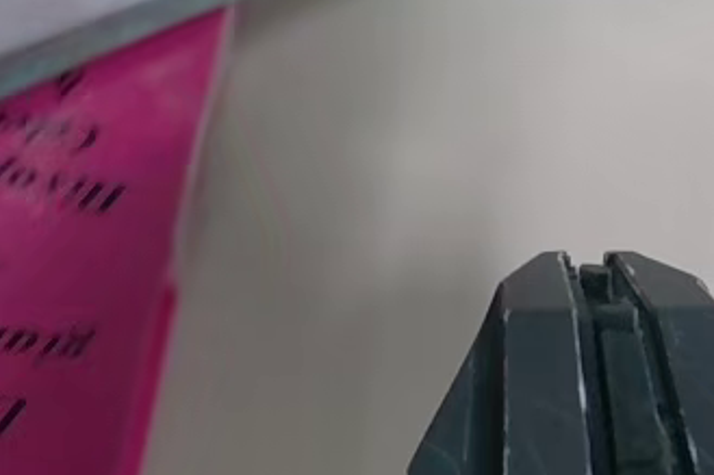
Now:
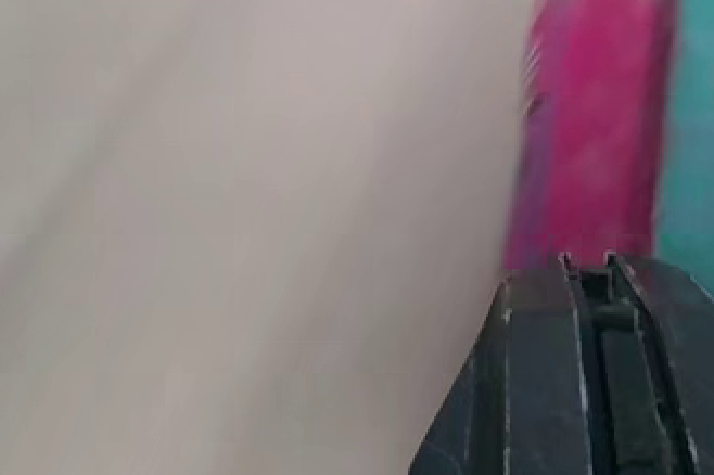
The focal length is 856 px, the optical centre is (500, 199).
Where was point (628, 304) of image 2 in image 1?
on the gripper
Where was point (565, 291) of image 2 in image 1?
on the gripper
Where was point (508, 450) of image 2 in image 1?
on the gripper
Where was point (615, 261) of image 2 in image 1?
on the gripper
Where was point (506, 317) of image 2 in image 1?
on the gripper
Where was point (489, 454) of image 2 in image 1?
on the gripper
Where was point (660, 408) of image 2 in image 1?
on the gripper
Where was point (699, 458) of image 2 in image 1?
on the gripper
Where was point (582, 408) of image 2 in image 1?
on the gripper
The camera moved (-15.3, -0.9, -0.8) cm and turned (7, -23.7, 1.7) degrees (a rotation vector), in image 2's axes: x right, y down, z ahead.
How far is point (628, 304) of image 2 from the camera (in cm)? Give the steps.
In image 1: it moves with the camera, so can't triangulate
Depth ≈ 7.8 cm
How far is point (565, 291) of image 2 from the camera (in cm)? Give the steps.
In image 1: it moves with the camera, so can't triangulate
Depth ≈ 7.8 cm
